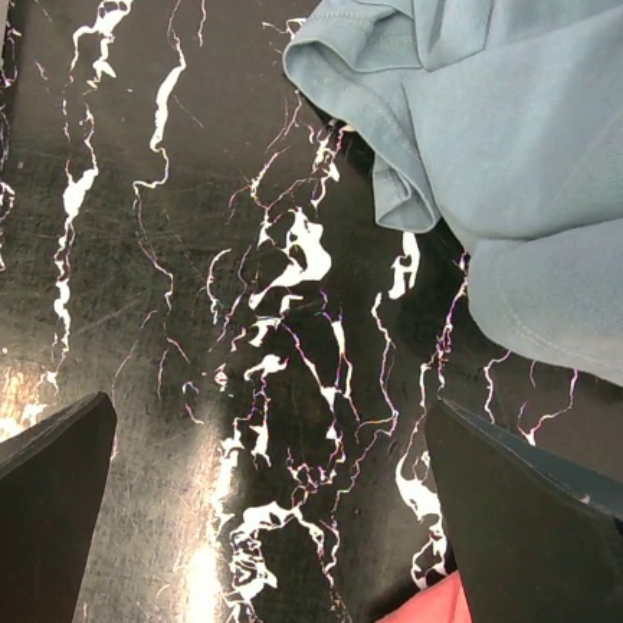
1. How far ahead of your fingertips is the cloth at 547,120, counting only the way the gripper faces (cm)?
Approximately 14 centimetres.
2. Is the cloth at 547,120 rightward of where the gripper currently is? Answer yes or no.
yes
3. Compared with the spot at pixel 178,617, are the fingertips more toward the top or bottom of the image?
Top.
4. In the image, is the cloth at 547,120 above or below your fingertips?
Above.
